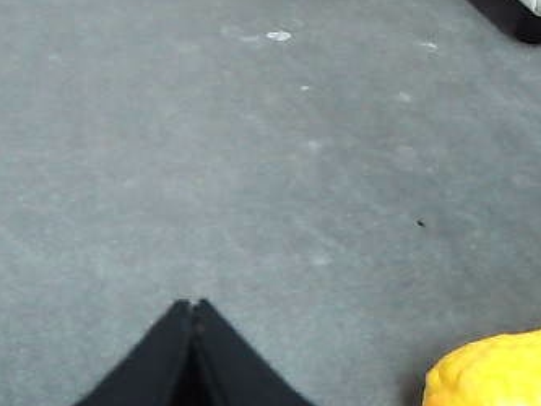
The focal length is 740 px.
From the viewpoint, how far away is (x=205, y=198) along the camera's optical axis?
322 mm

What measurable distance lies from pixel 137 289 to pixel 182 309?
154 millimetres

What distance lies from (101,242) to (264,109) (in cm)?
12.9

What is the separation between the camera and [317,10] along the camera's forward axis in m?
0.480

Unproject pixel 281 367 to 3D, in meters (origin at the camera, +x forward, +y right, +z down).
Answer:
(0.259, 0.004, 0.057)

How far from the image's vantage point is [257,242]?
1.001 feet

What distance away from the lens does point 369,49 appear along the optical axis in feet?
1.475

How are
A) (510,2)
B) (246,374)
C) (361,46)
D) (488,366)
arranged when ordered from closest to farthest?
(246,374) → (488,366) → (361,46) → (510,2)

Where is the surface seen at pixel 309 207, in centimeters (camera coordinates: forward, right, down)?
(32.8, 1.7, 0.2)

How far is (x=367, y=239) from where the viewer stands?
0.317 metres

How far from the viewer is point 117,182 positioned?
0.320m

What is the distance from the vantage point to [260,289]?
0.936 feet

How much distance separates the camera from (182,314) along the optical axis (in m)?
0.122

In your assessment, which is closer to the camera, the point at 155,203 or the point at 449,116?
the point at 155,203

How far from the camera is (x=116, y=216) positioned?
304 millimetres

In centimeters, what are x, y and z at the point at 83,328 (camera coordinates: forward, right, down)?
(25.8, -6.6, 4.5)

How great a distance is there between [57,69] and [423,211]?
0.201 metres

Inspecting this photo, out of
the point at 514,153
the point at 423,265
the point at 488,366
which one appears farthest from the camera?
the point at 514,153

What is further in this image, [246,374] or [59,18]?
[59,18]

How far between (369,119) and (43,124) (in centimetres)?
16.7

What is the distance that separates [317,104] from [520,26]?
0.560ft

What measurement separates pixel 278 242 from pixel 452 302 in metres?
0.071

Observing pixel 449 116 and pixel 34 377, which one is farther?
pixel 449 116
